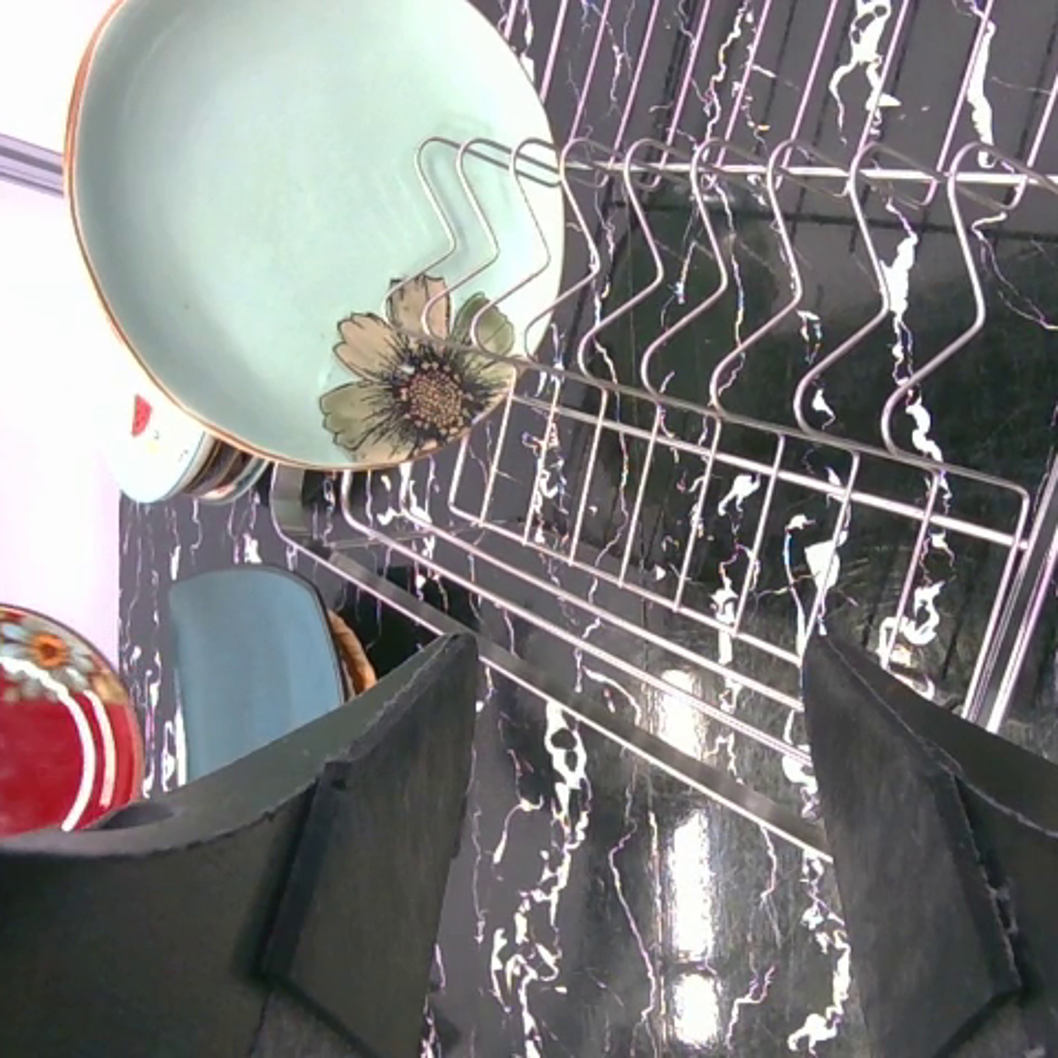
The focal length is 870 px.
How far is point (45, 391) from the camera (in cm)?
79.5
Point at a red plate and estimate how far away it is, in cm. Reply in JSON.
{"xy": [38, 748], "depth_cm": 41.2}
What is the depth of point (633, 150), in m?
0.40
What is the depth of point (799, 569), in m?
0.34
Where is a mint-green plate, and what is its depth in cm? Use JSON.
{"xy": [265, 236], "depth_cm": 32.6}
